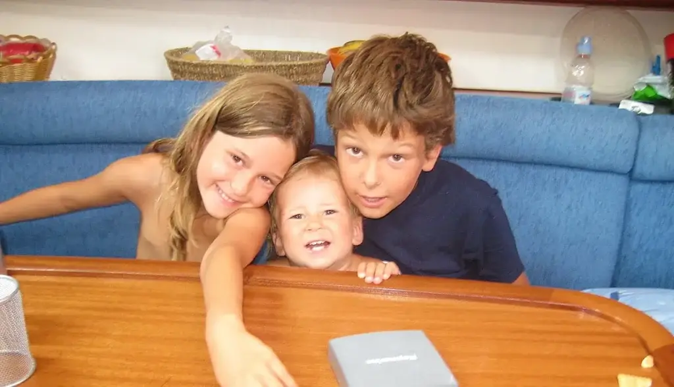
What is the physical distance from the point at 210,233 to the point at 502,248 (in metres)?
0.65

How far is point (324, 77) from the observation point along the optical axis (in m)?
2.16

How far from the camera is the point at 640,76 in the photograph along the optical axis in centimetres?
212

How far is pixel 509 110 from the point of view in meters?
1.58

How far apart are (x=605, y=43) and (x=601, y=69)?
9 cm

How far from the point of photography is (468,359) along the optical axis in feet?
2.49

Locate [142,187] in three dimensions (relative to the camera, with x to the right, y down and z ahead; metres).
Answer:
(-0.45, -0.01, 1.42)

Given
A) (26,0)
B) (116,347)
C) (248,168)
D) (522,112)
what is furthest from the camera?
(26,0)

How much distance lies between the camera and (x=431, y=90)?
4.03 ft

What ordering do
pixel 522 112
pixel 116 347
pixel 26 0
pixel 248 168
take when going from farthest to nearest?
pixel 26 0, pixel 522 112, pixel 248 168, pixel 116 347

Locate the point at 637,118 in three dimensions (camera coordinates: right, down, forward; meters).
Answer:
(0.79, -0.20, 1.61)

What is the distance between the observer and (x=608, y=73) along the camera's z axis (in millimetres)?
2176

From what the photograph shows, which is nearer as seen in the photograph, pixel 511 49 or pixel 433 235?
pixel 433 235

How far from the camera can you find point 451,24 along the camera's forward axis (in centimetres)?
211

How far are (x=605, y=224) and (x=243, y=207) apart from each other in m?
0.98

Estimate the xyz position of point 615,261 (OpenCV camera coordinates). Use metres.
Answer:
(0.76, 0.19, 1.66)

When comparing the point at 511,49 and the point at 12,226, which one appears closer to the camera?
the point at 12,226

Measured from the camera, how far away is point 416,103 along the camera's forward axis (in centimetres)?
119

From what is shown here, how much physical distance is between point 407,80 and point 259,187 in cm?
36

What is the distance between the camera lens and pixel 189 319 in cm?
82

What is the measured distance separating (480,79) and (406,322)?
4.96 feet

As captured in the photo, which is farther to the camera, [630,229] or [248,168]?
[630,229]

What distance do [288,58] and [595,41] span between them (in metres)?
1.09
